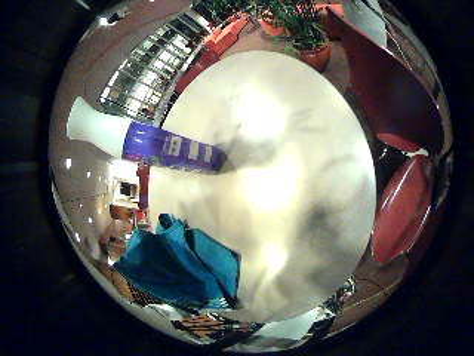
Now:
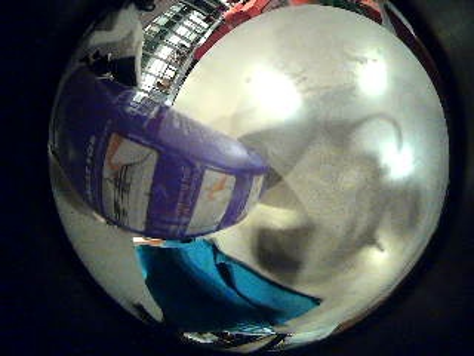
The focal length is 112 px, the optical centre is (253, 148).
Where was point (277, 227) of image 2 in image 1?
[208, 197]
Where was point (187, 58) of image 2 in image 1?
[171, 84]
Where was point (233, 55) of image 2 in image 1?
[196, 101]
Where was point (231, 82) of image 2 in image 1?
[193, 122]
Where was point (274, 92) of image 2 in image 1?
[208, 130]
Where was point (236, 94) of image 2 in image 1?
[194, 131]
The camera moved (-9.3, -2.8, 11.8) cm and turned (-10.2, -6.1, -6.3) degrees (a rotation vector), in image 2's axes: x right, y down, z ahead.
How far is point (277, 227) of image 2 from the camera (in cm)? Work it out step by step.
Match in image 1: (208, 197)
Lens distortion: too large to triangulate
Estimated depth: about 9.1 cm
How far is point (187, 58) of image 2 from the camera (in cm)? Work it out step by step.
Match in image 1: (171, 84)
Lens distortion: too large to triangulate
Estimated depth: about 344.0 cm
